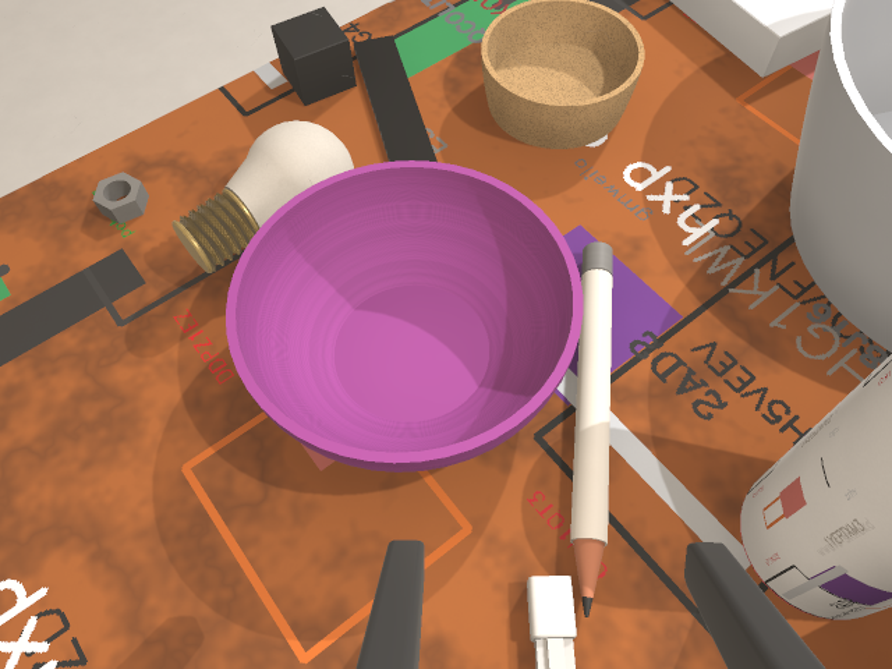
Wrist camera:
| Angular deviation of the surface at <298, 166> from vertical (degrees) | 57° |
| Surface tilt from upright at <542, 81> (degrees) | 90° |
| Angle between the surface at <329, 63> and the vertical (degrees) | 0° |
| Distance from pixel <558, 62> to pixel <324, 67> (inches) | 4.6 inches |
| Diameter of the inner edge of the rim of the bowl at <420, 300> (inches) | 4.7 inches |
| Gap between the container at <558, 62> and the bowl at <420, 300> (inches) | 2.3 inches |
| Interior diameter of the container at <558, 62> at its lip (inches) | 2.8 inches |
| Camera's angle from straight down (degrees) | 30° |
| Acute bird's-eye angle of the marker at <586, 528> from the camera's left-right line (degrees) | 83° |
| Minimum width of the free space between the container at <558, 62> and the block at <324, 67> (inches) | 2.5 inches |
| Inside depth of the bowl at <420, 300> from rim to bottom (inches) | 1.6 inches |
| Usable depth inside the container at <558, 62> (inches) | 0.9 inches |
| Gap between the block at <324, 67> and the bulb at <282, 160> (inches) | 1.8 inches |
